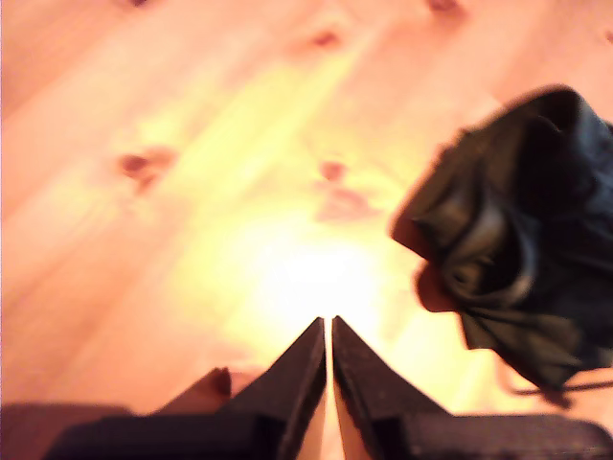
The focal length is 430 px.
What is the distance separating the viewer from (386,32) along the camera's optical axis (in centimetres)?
34.0

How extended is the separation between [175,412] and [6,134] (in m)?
0.199

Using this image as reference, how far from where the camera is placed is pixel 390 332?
27.9 cm

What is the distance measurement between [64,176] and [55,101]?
0.175ft

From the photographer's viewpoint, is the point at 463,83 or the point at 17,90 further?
the point at 463,83

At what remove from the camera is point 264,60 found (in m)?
0.314

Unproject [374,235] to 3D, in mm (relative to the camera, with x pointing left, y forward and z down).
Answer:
(-39, 294, -2)

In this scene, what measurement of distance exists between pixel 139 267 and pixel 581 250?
0.284 m

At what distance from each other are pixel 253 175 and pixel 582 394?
0.265m

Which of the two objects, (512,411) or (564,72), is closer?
(512,411)

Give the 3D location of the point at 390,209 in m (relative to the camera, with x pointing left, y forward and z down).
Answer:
(-0.051, 0.301, -0.021)

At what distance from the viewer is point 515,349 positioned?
0.283 m

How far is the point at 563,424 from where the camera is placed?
0.056 metres

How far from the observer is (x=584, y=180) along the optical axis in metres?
0.270

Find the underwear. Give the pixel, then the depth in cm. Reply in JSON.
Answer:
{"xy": [517, 260], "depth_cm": 28.2}

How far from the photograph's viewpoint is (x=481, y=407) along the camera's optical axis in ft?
0.908

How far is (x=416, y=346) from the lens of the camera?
0.916 feet
